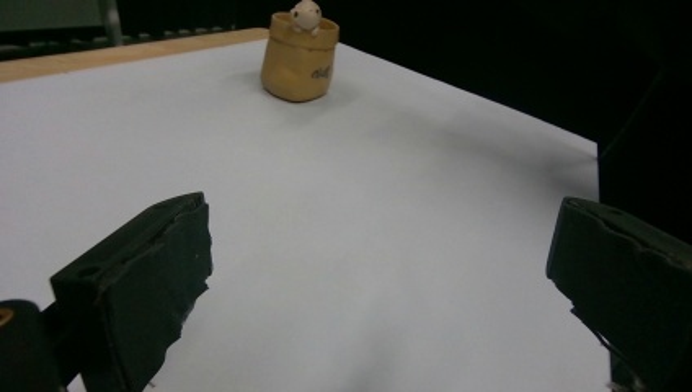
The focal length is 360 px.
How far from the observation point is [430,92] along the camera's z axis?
1.675 feet

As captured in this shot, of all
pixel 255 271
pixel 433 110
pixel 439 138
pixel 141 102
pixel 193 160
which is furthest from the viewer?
pixel 433 110

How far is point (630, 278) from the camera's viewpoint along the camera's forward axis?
6.8cm

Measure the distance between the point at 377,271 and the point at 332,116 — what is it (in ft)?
0.695

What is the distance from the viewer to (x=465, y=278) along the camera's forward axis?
0.238 m

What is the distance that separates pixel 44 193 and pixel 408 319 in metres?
0.236

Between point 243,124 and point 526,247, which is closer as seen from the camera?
point 526,247

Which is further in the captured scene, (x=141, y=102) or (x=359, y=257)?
(x=141, y=102)

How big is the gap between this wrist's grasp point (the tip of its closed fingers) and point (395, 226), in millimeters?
156

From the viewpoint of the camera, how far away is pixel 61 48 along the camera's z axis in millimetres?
1606

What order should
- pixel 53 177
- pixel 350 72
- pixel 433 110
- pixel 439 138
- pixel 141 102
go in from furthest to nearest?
pixel 350 72 → pixel 433 110 → pixel 439 138 → pixel 141 102 → pixel 53 177

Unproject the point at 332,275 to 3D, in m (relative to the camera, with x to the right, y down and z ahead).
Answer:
(-0.009, 0.048, 0.217)

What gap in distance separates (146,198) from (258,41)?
0.391 m

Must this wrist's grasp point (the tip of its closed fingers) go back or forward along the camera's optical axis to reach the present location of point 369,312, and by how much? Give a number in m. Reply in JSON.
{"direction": "forward", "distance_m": 0.088}

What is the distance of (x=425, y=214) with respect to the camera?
0.284 metres

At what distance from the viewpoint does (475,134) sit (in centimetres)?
42.7

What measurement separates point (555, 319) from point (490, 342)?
0.058 meters

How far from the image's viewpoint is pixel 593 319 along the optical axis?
0.078m

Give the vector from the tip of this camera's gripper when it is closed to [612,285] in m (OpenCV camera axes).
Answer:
(0.045, 0.011, -0.041)

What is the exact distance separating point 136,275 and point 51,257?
0.174 meters

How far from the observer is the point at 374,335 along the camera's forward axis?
0.624ft

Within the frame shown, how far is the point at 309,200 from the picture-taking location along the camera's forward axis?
0.269 meters

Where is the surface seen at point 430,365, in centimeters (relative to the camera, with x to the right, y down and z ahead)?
(4.4, 8.8, 18.4)

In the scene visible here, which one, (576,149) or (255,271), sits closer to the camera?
(255,271)

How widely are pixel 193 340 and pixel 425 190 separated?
0.215 metres

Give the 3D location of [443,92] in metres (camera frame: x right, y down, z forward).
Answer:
(0.143, -0.154, 0.523)

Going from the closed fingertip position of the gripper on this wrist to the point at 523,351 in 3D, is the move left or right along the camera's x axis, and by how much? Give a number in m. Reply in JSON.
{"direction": "right", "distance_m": 0.092}
